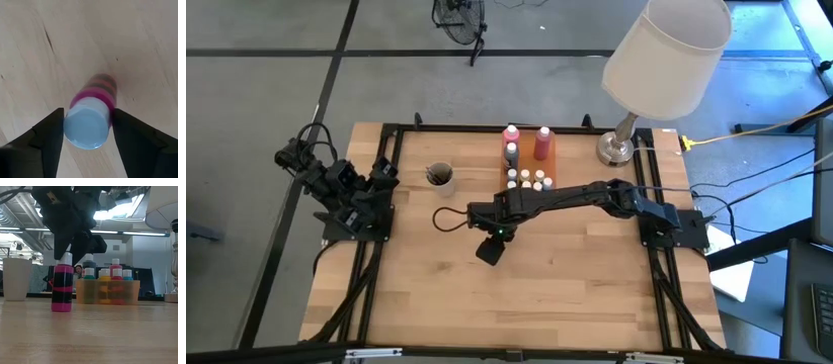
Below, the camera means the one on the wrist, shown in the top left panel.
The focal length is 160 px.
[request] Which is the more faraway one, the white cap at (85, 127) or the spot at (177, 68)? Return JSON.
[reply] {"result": "spot at (177, 68)"}
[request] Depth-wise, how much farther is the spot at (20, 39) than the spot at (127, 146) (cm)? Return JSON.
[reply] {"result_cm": 10.9}
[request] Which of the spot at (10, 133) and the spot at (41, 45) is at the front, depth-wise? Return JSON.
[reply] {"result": "spot at (41, 45)"}
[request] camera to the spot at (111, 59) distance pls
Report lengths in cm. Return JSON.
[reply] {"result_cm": 17.6}
